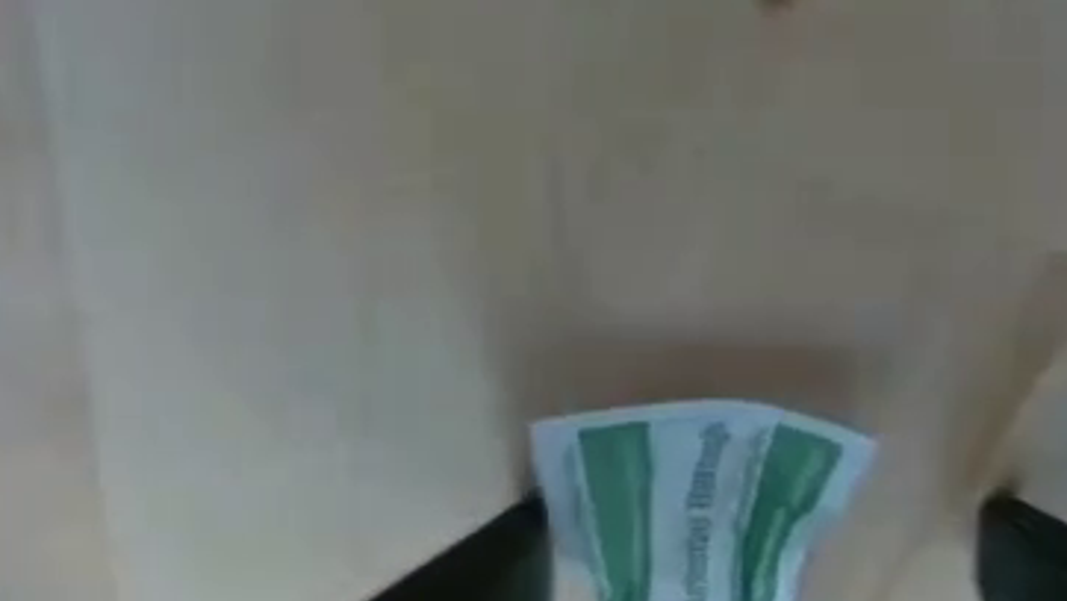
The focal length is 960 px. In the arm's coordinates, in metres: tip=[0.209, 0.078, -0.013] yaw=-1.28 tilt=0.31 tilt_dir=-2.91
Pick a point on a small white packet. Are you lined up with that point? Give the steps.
Small white packet: at (697, 487)
Going straight down, the gripper lands at: (762, 532)
Offset right in the picture ≈ -0.007 m
Offset up in the picture ≈ 0.017 m
Picture right, in the arm's axes = (cos(yaw), sin(yaw)) = (cos(-1.28), sin(-1.28)) = (0.287, -0.958)
Picture up, in the arm's axes = (-sin(yaw), cos(yaw)) = (0.958, 0.287)
Move = offset right × picture right + offset up × picture up = -0.007 × (0.287, -0.958) + 0.017 × (0.958, 0.287) = (0.014, 0.012) m
New position = tip + move = (0.209, 0.078) + (0.014, 0.012) = (0.223, 0.090) m
Distance to move = √(0.014² + 0.012²) = 0.018 m
Lined up (within 0.02 m)? 0.018 < 0.02, so yes
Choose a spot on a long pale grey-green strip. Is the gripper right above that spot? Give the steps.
Long pale grey-green strip: at (617, 446)
Going straight down, the gripper lands at: (762, 532)
Offset right in the picture ≈ -0.015 m
Offset up in the picture ≈ 0.022 m
Picture right, in the arm's axes = (cos(yaw), sin(yaw)) = (cos(-1.28), sin(-1.28)) = (0.287, -0.958)
Picture up, in the arm's axes = (-sin(yaw), cos(yaw)) = (0.958, 0.287)
Move = offset right × picture right + offset up × picture up = -0.015 × (0.287, -0.958) + 0.022 × (0.958, 0.287) = (0.017, 0.021) m
New position = tip + move = (0.209, 0.078) + (0.017, 0.021) = (0.226, 0.099) m
Distance to move = √(0.017² + 0.021²) = 0.027 m
Lined up (within 0.02 m)? 0.027 ≥ 0.02, so no
